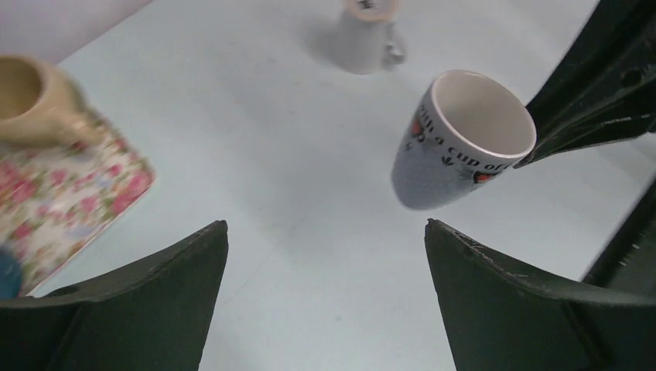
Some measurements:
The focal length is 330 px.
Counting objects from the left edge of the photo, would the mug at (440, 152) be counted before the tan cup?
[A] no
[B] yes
A
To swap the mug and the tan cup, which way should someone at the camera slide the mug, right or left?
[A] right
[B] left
B
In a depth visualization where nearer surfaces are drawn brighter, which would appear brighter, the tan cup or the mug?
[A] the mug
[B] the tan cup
A
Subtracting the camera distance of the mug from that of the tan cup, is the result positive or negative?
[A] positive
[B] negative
A
